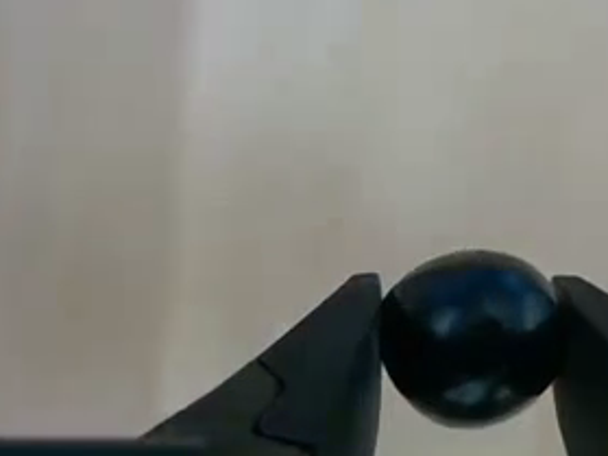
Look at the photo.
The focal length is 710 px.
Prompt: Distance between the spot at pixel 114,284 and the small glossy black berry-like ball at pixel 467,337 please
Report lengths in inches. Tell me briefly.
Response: About 3.6 inches apart.

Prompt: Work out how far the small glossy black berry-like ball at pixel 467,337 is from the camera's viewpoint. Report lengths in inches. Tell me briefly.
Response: Approximately 3.4 inches.

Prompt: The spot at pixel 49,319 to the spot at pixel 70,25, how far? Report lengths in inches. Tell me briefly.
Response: Around 2.4 inches, point to point.

